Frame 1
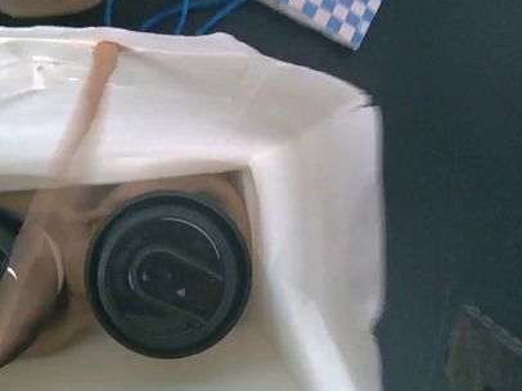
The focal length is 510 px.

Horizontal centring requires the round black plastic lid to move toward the right.
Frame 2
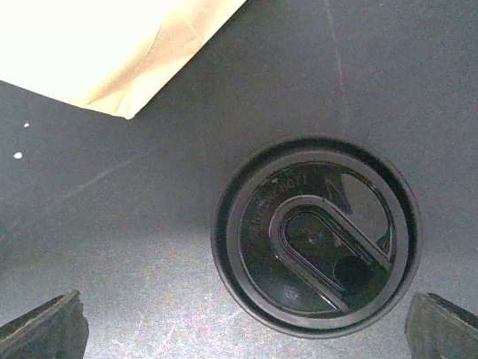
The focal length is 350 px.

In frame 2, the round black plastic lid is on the right.
